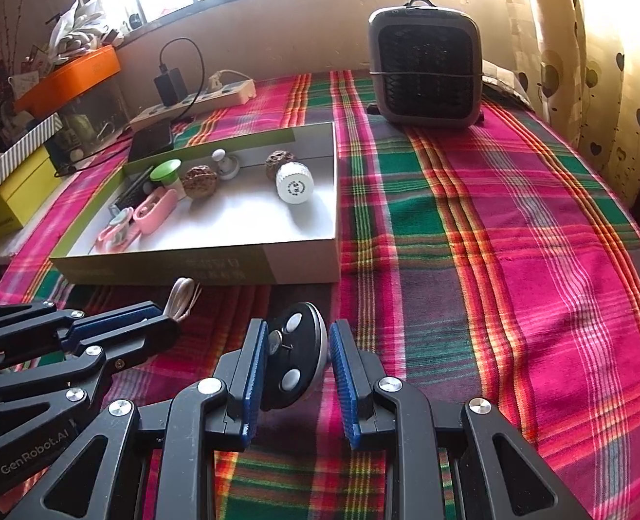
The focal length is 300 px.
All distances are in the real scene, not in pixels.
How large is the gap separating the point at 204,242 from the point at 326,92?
331 mm

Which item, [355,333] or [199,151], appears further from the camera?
[199,151]

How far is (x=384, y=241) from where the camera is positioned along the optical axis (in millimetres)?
189

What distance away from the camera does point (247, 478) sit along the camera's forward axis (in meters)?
0.11

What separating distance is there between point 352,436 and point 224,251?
0.12 metres

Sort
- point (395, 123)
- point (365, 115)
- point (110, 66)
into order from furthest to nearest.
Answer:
point (110, 66) → point (365, 115) → point (395, 123)

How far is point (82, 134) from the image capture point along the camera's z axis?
0.45 meters

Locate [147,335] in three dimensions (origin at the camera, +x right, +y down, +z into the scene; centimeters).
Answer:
(-8.1, 3.7, 12.1)

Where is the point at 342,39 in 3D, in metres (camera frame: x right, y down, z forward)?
(0.055, -0.438, 0.479)

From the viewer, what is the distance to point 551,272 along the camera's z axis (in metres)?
0.15

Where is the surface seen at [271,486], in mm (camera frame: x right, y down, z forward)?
(-19, 100, 103)

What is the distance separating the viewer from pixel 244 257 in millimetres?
161

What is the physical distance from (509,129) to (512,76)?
0.15 metres

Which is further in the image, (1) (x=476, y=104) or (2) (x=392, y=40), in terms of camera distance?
(1) (x=476, y=104)

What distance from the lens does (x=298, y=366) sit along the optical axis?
0.11 m

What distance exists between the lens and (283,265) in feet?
0.54

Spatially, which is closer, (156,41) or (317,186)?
(317,186)

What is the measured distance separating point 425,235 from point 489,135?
0.618 ft

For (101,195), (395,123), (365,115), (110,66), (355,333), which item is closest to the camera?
(355,333)

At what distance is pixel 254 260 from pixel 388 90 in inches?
9.10

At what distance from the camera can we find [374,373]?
0.09 meters

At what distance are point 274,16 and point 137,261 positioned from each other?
0.56 m

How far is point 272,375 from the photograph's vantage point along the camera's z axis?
0.11 metres
